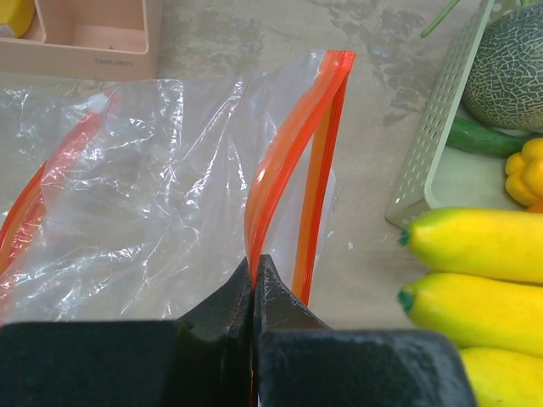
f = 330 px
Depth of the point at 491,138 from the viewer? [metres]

0.34 m

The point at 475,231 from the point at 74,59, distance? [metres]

0.33 m

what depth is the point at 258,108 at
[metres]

0.37 m

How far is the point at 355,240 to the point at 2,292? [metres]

0.30 m

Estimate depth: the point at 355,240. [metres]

0.32 m

